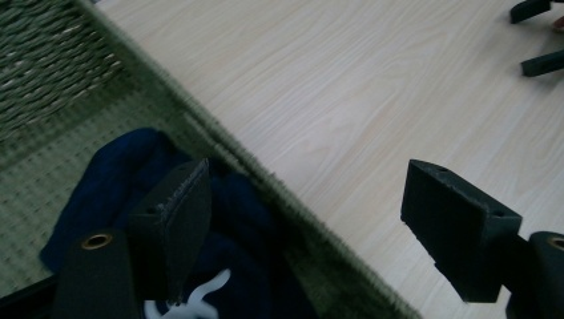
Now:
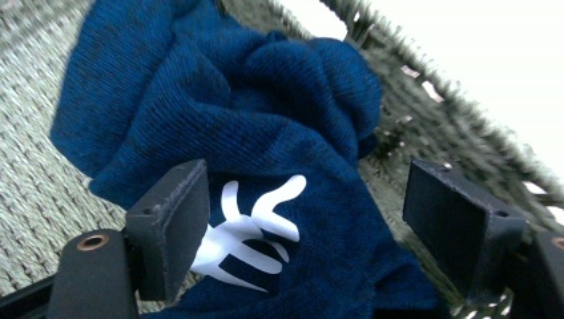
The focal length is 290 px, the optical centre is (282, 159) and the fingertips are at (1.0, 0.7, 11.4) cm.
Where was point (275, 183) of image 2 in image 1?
[207, 277]
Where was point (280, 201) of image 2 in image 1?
[208, 291]
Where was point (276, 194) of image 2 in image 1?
[207, 285]
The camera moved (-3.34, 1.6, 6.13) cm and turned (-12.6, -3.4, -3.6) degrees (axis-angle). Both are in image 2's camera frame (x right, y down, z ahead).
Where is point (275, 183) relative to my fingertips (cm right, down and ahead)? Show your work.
Same point in image 1: (207, 277)
Lens distortion: small
Corrected for the turn = (207, 277) rotated by (12.6, 3.4, 3.6) degrees = (224, 203)
Disparity in x = 224 - 275 = -51 px
Pixels from centre = 224 - 282 = -58 px
Depth = (focal length * move right - pixels from centre * move ahead) / disparity = (290 * (-3.34) - (-58) * 6.13) / (-51) = (-968.6 - (-355.54)) / (-51) = -613.06 / (-51) = 12.0 cm
Right of the camera = (x - centre x) * depth / focal length = (275 - 282) * 12.0 / 290 = -0.3 cm
Down from the camera = (y - centre y) * depth / focal length = (183 - 159) * 12.0 / 290 = 1.0 cm
Offset = (right, down, depth) - fingertips = (-0.3, 1.0, 12.0) - (1.0, 0.7, 11.4) = (-1.3, 0.3, 0.6) cm
Between the fingers? maybe
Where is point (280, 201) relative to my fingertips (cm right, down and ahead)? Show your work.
Same point in image 1: (208, 291)
Lens distortion: small
Corrected for the turn = (208, 291) rotated by (12.6, 3.4, 3.6) degrees = (225, 215)
Disparity in x = 225 - 280 = -55 px
Pixels from centre = 225 - 282 = -57 px
Depth = (focal length * move right - pixels from centre * move ahead) / disparity = (290 * (-3.34) - (-57) * 6.13) / (-55) = (-968.6 - (-349.41)) / (-55) = -619.19 / (-55) = 11.3 cm
Right of the camera = (x - centre x) * depth / focal length = (280 - 282) * 11.3 / 290 = -0.1 cm
Down from the camera = (y - centre y) * depth / focal length = (201 - 159) * 11.3 / 290 = 1.6 cm
Offset = (right, down, depth) - fingertips = (-0.1, 1.6, 11.3) - (1.0, 0.7, 11.4) = (-1.1, 0.9, -0.1) cm
Between the fingers? yes
